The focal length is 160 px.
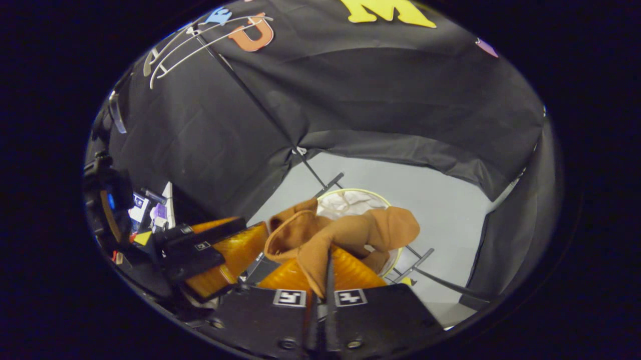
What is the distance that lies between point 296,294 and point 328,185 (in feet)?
2.910

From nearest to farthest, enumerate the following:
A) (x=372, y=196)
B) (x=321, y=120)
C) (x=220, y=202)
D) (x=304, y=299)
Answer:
(x=304, y=299) < (x=372, y=196) < (x=321, y=120) < (x=220, y=202)

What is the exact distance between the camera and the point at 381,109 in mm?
638

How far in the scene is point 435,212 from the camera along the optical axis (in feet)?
2.049

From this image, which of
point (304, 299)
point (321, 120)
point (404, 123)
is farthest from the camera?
point (321, 120)

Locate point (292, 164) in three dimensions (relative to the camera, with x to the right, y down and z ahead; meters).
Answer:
(-0.213, -0.161, 1.136)

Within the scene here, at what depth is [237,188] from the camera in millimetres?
1173

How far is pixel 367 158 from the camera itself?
92.1cm

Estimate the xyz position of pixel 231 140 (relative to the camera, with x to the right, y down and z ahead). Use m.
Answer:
(-0.608, -0.329, 0.921)

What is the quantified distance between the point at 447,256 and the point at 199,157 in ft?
5.380

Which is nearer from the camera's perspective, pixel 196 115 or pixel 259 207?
pixel 196 115

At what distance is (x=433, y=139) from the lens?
2.165ft

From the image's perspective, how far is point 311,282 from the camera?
8.9 centimetres

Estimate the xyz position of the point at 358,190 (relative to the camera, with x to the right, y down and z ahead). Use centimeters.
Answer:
(10.4, 2.0, 44.7)

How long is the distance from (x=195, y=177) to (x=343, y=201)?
110.6cm

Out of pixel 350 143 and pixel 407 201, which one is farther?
pixel 350 143

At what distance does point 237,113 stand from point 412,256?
1260 millimetres

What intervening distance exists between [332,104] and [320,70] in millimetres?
222

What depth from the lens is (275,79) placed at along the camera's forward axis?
2.131ft

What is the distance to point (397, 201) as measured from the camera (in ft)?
2.449

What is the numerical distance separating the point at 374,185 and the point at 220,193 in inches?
44.06

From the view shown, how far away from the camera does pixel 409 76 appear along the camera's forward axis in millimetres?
418

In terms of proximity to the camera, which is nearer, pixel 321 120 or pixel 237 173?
pixel 321 120
